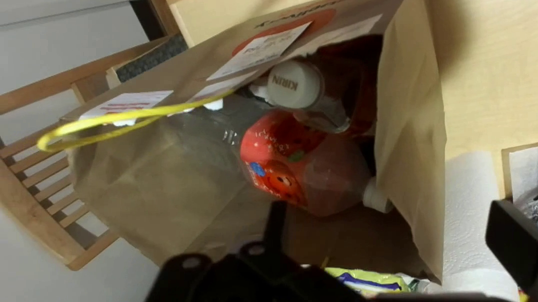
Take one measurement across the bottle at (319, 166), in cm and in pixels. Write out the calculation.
Real span ≈ 7.5 cm
Opposite edges: (302, 206), (334, 134)
Apparent span = √((334 − 302)² + (206 − 134)²) = 79 px
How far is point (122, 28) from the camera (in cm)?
134.5
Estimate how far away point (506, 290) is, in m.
0.390
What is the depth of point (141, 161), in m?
0.437
